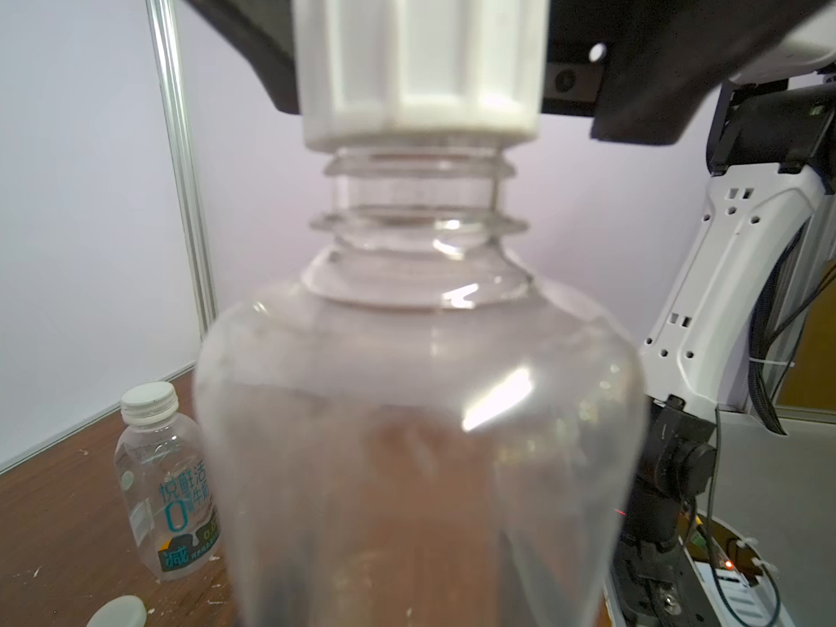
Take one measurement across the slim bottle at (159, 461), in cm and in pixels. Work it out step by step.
Real size: about 17.0 cm
Endpoints: (142, 384), (184, 575)
Apparent size = sqrt((184 - 142)^2 + (575 - 384)^2) = 196 px
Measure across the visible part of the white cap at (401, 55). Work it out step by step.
Real size: about 3.1 cm
Endpoints: (296, 55), (544, 55)
Apparent size = 544 - 296 = 248 px
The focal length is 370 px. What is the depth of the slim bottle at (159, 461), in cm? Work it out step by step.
Distance = focal length * real size / apparent size = 370 * 17.0 / 196 = 32.1 cm
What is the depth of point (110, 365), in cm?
61.3
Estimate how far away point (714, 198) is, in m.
0.30
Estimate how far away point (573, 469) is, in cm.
6.0
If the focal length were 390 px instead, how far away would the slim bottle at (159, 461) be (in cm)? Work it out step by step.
Distance = focal length * real size / apparent size = 390 * 17.0 / 196 = 33.8 cm
